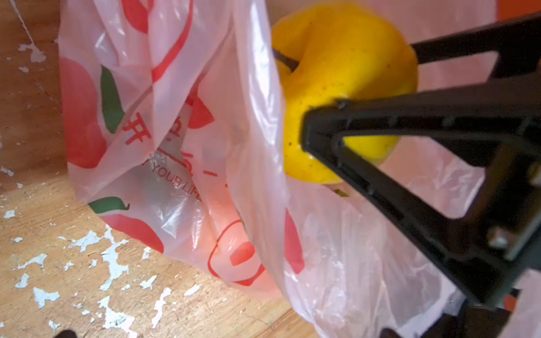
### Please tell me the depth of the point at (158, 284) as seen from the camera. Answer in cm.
approx. 23.5 centimetres

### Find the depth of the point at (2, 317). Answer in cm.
approx. 16.7 centimetres

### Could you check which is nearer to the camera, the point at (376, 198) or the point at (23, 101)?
the point at (376, 198)

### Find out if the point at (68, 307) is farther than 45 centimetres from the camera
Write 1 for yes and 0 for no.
0

